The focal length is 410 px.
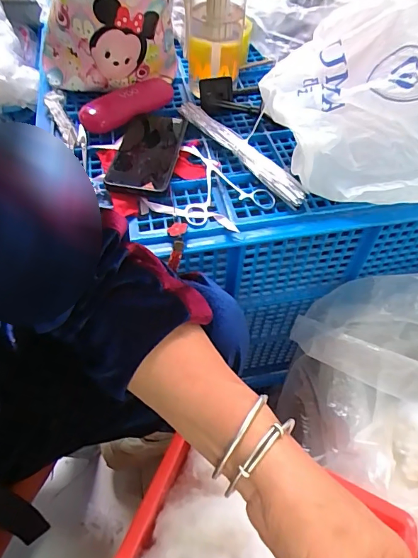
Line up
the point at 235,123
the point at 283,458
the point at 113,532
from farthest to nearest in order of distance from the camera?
the point at 113,532
the point at 235,123
the point at 283,458

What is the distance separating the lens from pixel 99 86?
0.579 metres

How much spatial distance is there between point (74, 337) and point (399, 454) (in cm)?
43.6

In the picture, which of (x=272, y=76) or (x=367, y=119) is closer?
(x=367, y=119)

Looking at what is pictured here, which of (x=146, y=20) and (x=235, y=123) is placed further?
(x=235, y=123)

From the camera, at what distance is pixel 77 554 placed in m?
0.721

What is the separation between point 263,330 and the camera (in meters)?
0.680

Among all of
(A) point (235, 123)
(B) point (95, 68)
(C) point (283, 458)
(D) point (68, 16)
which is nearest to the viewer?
(C) point (283, 458)

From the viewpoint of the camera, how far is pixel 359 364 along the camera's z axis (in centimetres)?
52.9

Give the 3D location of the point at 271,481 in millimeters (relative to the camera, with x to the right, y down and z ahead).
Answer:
(37, 119, 253)

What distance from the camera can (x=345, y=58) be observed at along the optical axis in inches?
18.51

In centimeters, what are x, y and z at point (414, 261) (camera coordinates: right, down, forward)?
(29.7, -2.7, 60.1)

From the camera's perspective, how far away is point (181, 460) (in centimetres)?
46.8

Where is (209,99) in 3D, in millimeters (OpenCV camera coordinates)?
(0, -282, 619)

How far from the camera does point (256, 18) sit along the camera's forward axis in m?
0.625

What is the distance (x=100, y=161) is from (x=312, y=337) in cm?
36.6

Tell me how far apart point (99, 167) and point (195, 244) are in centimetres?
18.1

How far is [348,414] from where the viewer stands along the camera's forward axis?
530 mm

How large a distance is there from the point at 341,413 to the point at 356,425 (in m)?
0.021

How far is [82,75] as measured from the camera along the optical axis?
22.72 inches

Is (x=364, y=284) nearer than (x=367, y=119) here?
No

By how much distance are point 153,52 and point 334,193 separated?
0.340m

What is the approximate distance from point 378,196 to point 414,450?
1.028ft
